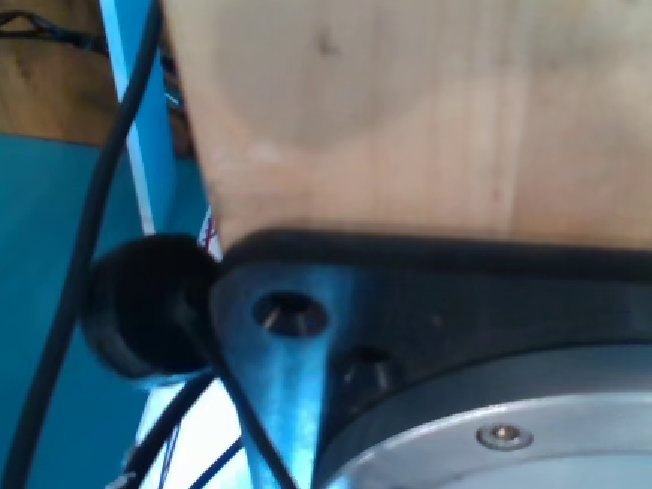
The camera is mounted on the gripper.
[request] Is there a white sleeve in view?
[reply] no
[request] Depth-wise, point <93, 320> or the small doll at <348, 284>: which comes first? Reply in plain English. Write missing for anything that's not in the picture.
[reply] missing
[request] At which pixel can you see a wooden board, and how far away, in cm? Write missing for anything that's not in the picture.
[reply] <474, 68>, 11.1 centimetres
